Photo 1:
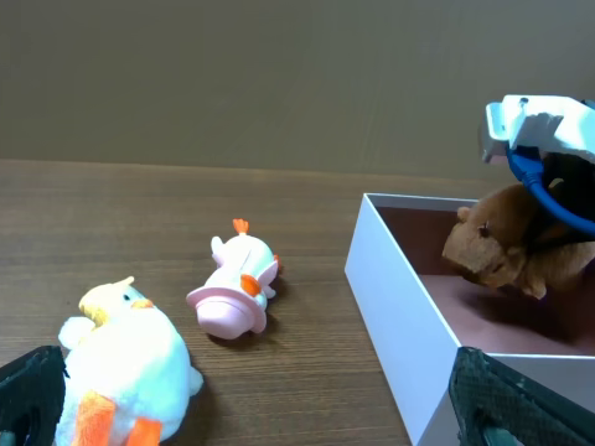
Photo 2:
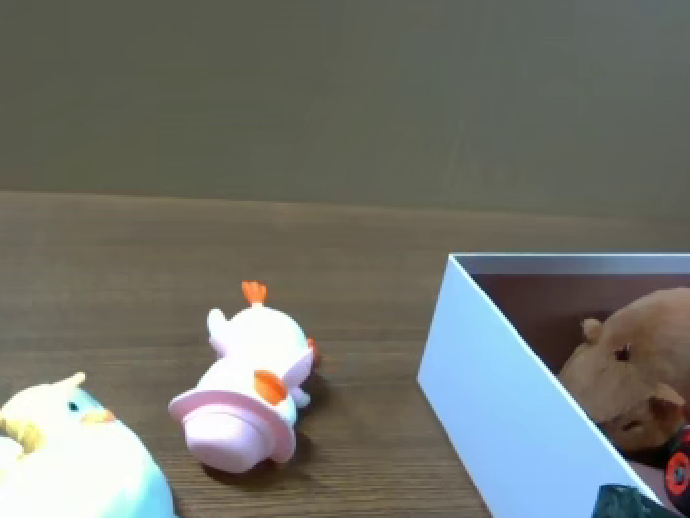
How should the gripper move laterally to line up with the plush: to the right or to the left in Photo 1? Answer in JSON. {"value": "right"}
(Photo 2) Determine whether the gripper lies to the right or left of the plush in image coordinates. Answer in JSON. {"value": "left"}
